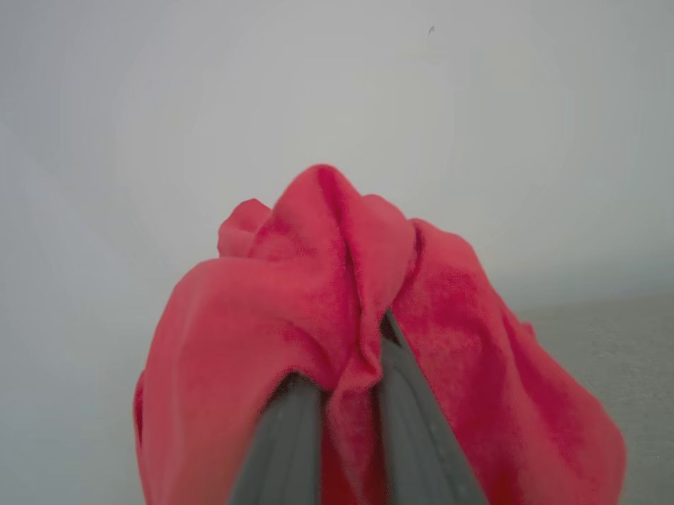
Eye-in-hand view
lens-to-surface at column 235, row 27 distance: 0.395 metres.
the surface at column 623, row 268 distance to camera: 0.497 metres.
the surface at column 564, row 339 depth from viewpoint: 0.427 metres.
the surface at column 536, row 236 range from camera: 0.491 metres.
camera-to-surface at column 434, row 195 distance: 0.482 metres.
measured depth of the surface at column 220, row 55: 0.417 metres.
